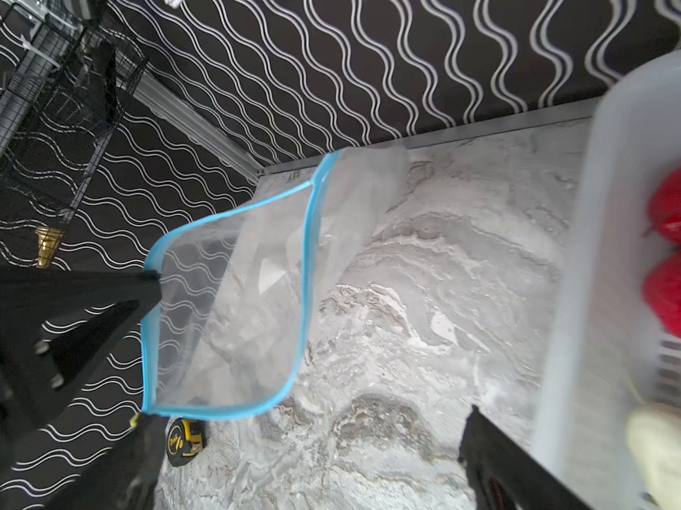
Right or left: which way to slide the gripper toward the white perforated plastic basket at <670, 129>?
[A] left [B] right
B
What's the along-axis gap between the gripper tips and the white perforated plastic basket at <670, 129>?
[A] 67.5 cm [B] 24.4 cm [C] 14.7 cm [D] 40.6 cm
C
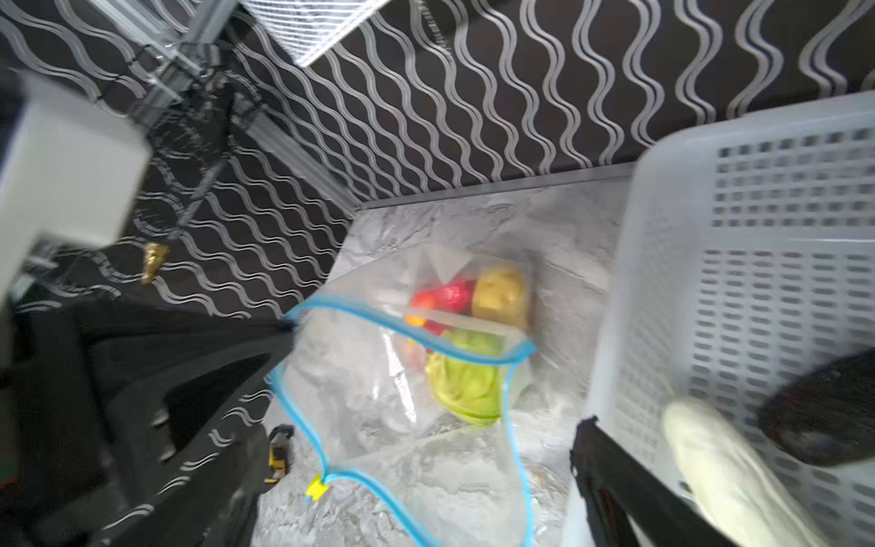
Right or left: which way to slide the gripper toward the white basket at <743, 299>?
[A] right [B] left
A
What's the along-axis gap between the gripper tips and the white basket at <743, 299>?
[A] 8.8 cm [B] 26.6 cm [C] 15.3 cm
C
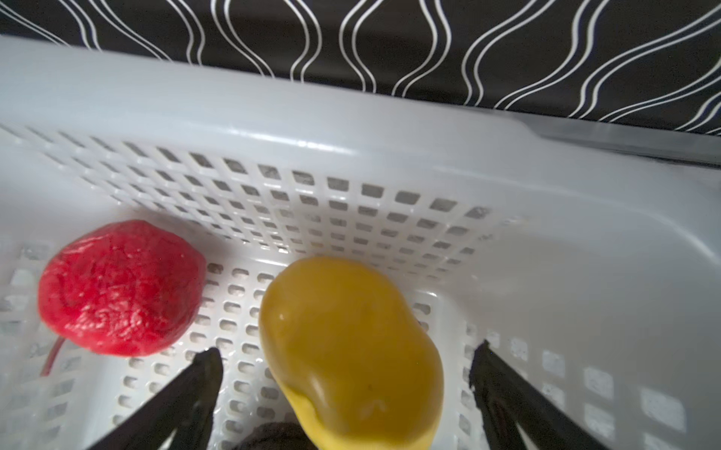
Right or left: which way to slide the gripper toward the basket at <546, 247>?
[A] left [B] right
B
